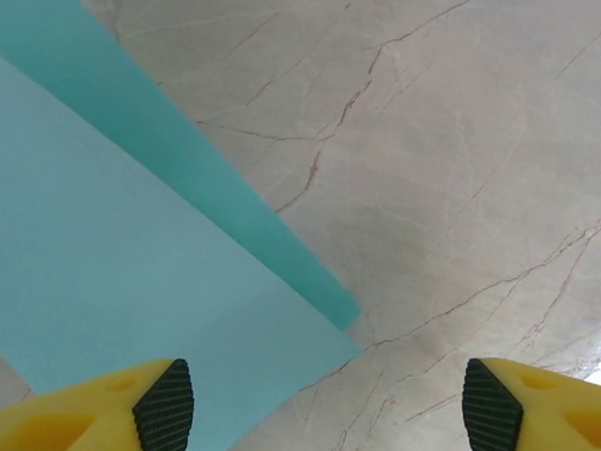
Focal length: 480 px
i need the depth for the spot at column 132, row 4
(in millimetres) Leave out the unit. 163
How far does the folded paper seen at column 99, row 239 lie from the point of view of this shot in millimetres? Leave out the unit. 162
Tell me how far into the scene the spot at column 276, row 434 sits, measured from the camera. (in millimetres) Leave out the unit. 151
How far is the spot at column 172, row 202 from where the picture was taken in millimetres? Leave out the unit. 158
